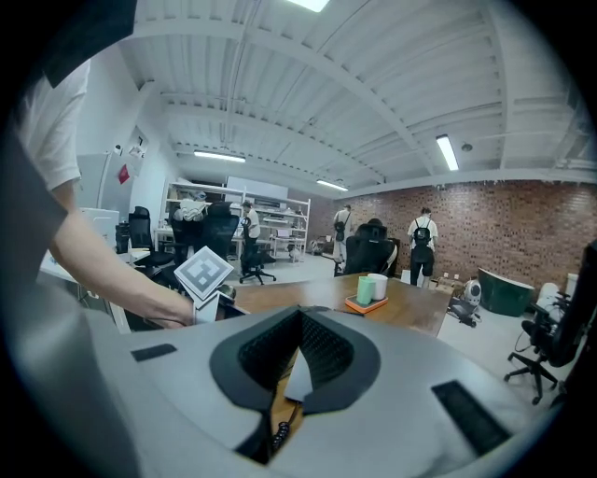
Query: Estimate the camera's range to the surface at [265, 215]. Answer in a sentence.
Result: The camera is separated from the surface at [265, 215] by 4.01 m.
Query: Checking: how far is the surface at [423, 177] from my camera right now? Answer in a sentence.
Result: The range from the camera to the surface at [423, 177] is 2.91 m.
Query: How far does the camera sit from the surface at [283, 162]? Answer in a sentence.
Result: The estimated depth of the surface at [283, 162] from the camera is 3.88 m.
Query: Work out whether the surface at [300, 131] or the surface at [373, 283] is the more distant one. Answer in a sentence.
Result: Of the surface at [300, 131] and the surface at [373, 283], the one with the larger depth is the surface at [300, 131].
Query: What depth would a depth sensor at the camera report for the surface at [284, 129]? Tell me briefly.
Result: The camera depth at the surface at [284, 129] is 2.37 m.
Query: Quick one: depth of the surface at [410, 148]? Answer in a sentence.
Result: In camera coordinates, the surface at [410, 148] has a depth of 2.23 m.
